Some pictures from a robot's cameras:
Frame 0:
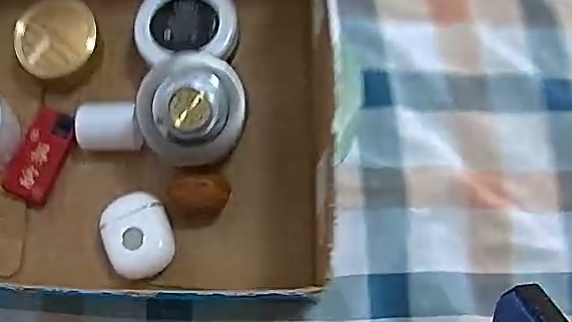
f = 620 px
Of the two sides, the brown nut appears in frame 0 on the left.
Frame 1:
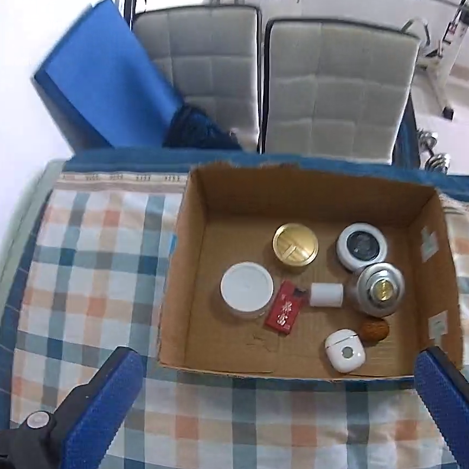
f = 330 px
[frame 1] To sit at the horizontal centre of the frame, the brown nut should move left.
